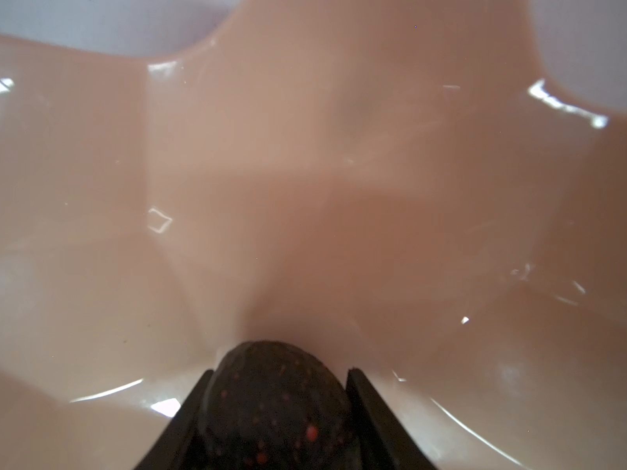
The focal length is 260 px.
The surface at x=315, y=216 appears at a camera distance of 8.0 cm.
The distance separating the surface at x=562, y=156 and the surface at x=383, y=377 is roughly 9.0 cm.
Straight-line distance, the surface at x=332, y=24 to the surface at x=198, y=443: 10.7 cm.
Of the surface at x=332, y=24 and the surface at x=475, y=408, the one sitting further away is the surface at x=475, y=408.
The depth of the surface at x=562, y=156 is 8.4 cm.
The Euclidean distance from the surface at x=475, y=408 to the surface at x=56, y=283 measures 14.9 cm.
